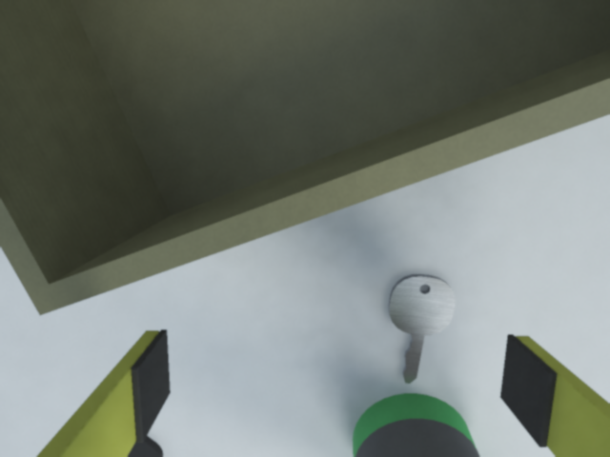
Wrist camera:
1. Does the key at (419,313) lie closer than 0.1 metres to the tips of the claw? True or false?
True.
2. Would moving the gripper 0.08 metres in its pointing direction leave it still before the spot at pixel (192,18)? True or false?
False.
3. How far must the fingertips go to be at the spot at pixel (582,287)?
0.103 metres.
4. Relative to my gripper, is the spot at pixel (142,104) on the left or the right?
Left.
